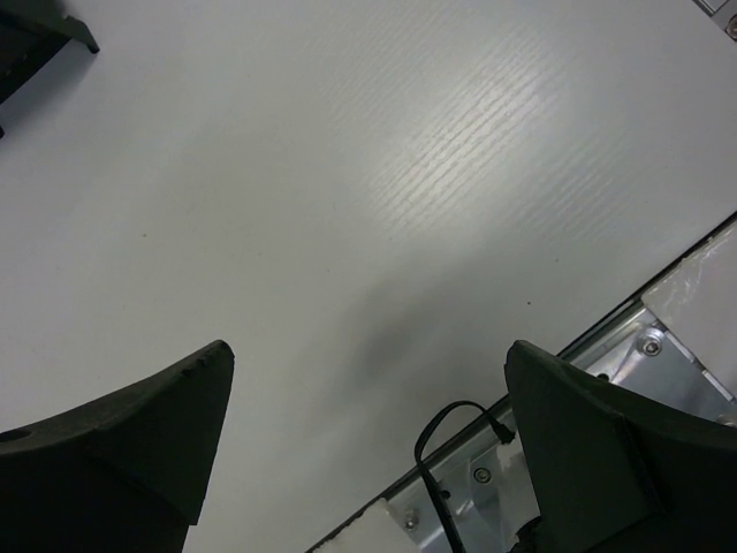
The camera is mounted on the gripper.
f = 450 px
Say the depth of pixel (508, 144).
Around 248 mm.
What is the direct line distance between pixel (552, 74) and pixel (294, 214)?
That's roughly 164 mm.
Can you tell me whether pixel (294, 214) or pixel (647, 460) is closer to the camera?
Pixel (647, 460) is the nearer one.
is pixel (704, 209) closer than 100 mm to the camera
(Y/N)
N.
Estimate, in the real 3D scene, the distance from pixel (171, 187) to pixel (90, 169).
Best guess: 62 mm.
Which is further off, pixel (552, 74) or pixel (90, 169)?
That would be pixel (90, 169).
